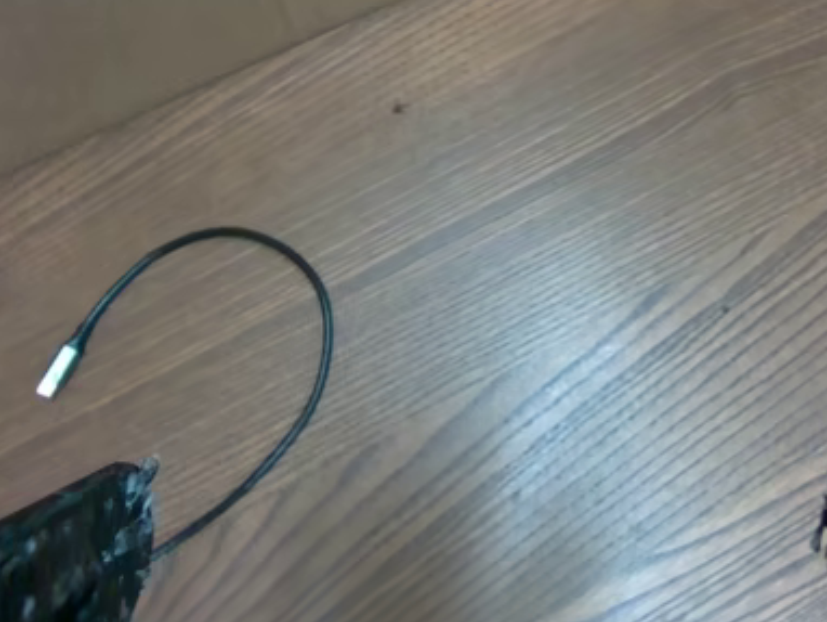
the small plug near 68,358 sideways distance from gripper: left by 24.5cm
the small plug near 68,358 distance along gripper axis: 25.9cm
